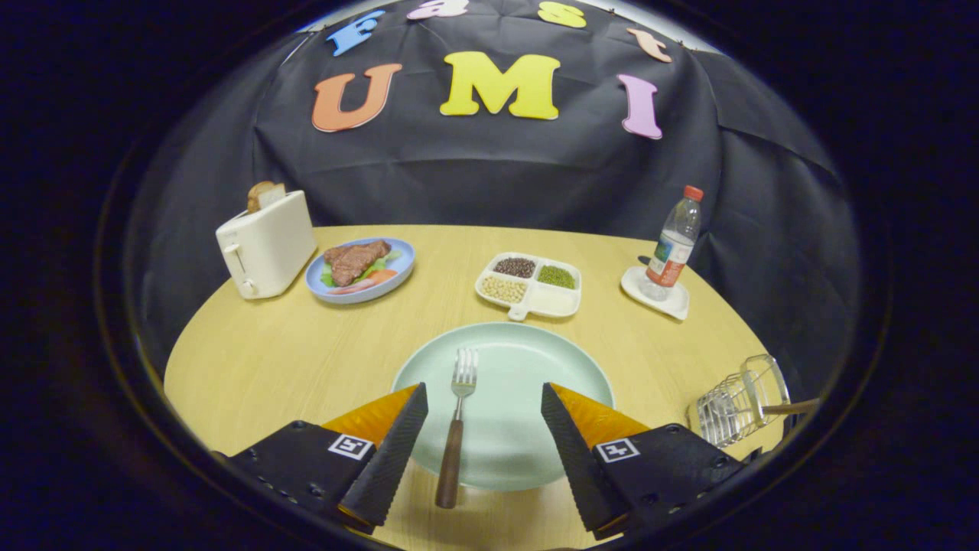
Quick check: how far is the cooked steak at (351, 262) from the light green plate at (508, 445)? roughly 0.368 metres
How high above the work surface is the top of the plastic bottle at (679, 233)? roughly 0.225 metres
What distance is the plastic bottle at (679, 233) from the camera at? roughly 0.304 metres
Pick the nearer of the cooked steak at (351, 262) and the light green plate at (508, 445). the light green plate
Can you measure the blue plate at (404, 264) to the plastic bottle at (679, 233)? roughly 0.459 metres
